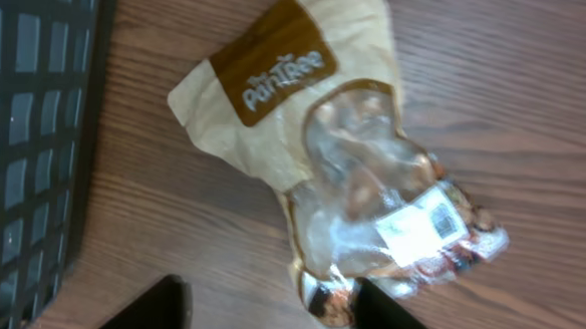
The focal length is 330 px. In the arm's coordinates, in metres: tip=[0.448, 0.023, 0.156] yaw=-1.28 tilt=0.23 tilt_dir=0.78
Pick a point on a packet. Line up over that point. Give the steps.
Packet: at (284, 105)
Going straight down, the gripper lands at: (285, 185)
Error right in the picture ≈ -0.001 m
Error up in the picture ≈ 0.049 m
Picture right, in the arm's axes = (cos(yaw), sin(yaw)) = (cos(-1.28), sin(-1.28)) = (0.287, -0.958)
Picture up, in the arm's axes = (-sin(yaw), cos(yaw)) = (0.958, 0.287)
Move = error right · picture right + error up · picture up = -0.001 · (0.287, -0.958) + 0.049 · (0.958, 0.287) = (0.047, 0.015) m
Goal = tip + move = (0.448, 0.023) + (0.047, 0.015) = (0.495, 0.038) m
Distance to move = √(0.047² + 0.015²) = 0.049 m
Lined up before moving (within 0.02 m)? 0.049 ≥ 0.02, so no
